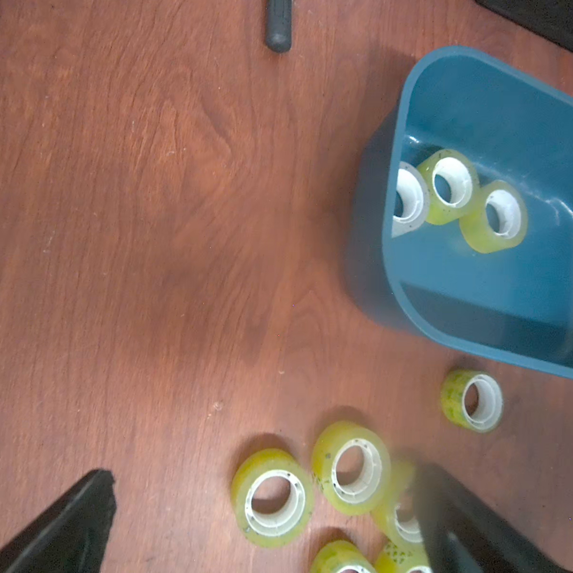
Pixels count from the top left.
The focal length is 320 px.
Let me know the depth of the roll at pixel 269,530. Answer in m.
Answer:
0.188
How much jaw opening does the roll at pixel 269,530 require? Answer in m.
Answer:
0.050
